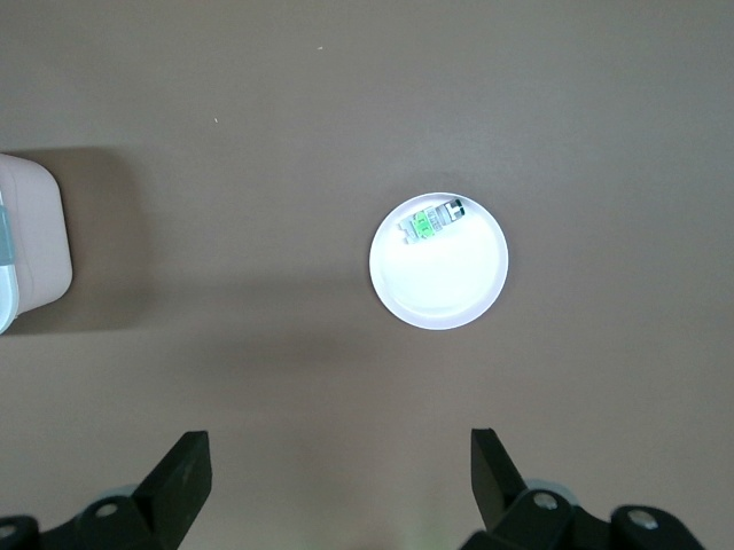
Seen from the camera, the spot at <703, 39> lies at a depth of 55.4cm.
The depth of the spot at <481, 348> is 62.4cm.
In this image, the depth of the spot at <575, 486> is roughly 65.0cm.
The 3D distance between the spot at <586, 34> and the spot at <63, 49> comes to 68.2cm.
Measured from the camera, the spot at <362, 138> is 58.7cm away.
The camera's distance to the spot at <63, 49> comes out to 58.3cm.
distance from the spot at <481, 348> to the spot at <575, 486> is roughly 25.7cm
